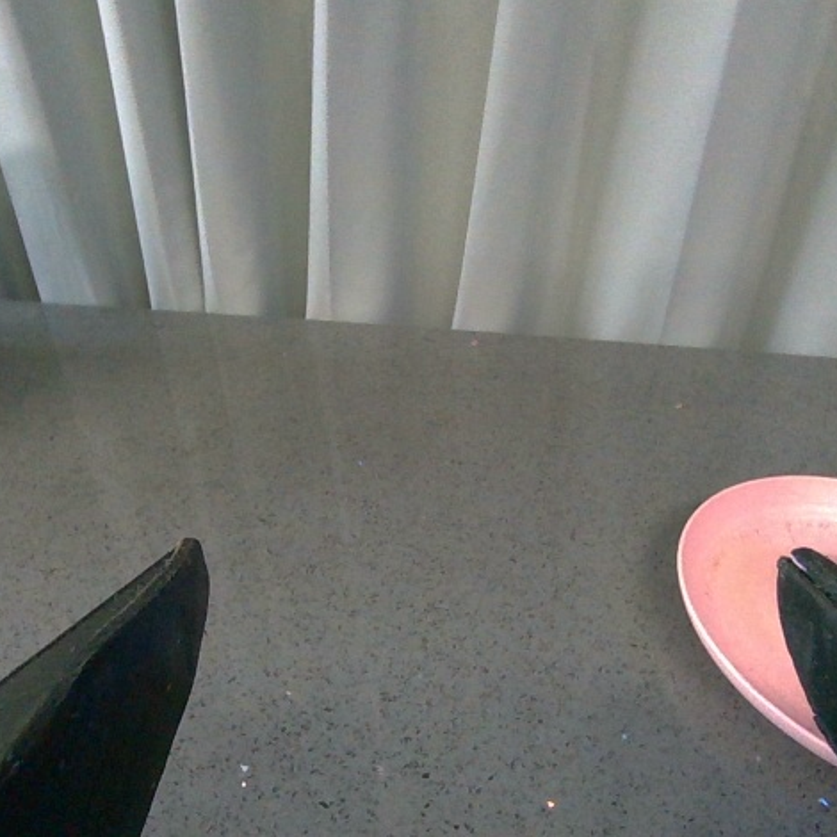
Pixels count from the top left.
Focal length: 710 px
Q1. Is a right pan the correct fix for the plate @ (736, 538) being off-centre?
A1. yes

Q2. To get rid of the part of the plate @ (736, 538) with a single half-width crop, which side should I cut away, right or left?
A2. right

